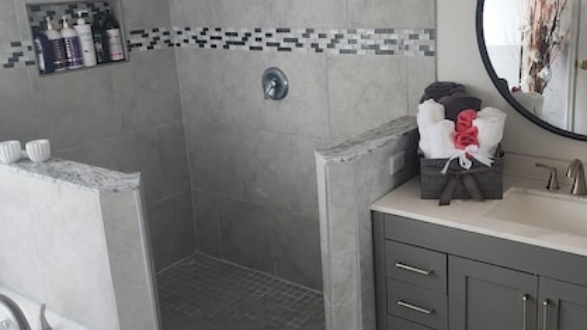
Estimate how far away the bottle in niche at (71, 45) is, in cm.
302.0
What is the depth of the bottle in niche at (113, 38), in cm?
320.3
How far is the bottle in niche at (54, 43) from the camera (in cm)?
296.3
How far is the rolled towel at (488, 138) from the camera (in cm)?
216.0
